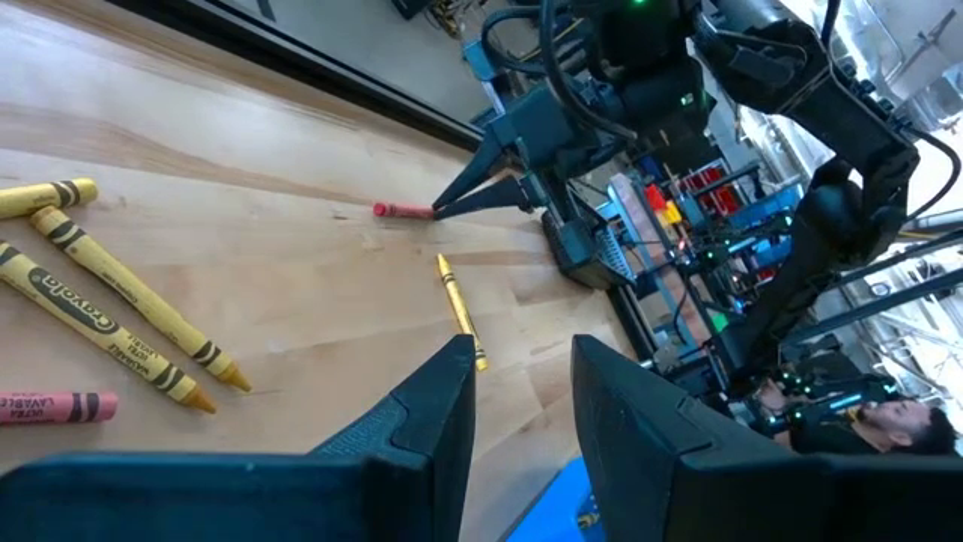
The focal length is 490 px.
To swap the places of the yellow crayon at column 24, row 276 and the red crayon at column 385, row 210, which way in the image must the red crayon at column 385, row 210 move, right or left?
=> left
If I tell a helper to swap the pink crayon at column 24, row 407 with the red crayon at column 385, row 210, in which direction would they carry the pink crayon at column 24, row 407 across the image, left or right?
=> right
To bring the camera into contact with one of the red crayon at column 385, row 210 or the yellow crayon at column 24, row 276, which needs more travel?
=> the red crayon
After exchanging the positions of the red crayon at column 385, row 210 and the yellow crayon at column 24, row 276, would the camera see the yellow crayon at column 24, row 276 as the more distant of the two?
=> yes
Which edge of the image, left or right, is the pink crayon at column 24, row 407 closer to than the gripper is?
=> left
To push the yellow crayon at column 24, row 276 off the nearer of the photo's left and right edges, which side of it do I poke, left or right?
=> right
